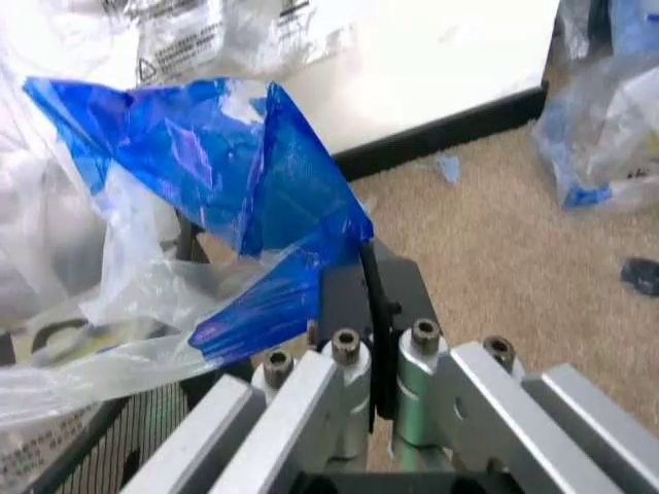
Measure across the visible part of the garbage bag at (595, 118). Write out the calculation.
Actual span ≈ 19.7 cm
Endpoints: (595, 65), (595, 206)
Span in the image = 206 - 65 = 141 px
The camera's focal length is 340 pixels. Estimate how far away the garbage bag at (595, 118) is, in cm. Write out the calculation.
Distance from the camera = focal length × actual span / span in the image = 340 × 19.7 / 141 = 47.5 cm
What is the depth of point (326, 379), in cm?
7.4
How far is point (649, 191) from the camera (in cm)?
43.8
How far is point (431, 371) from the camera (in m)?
0.085
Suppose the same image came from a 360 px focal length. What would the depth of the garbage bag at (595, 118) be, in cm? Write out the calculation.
Distance from the camera = focal length × actual span / span in the image = 360 × 19.7 / 141 = 50.3 cm
